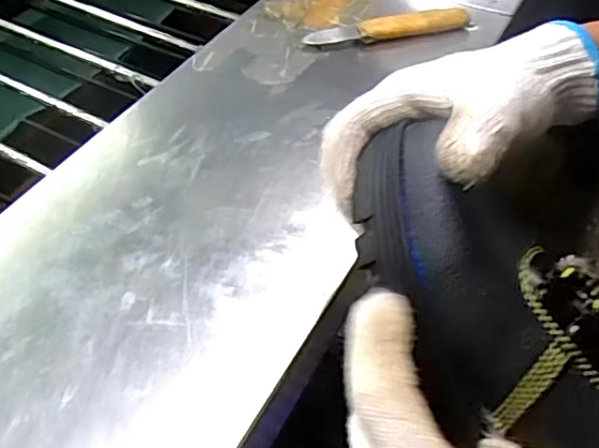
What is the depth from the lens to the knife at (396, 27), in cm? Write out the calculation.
Edges: (302, 40), (470, 16)
Actual span across the view ≈ 16.3 cm
Span in the image = √((470 − 302)² + (40 − 16)²) = 170 px
Focal length ≈ 620 px
Distance = focal length × actual span ÷ span in the image = 620 × 16.3 ÷ 170 = 59.4 cm
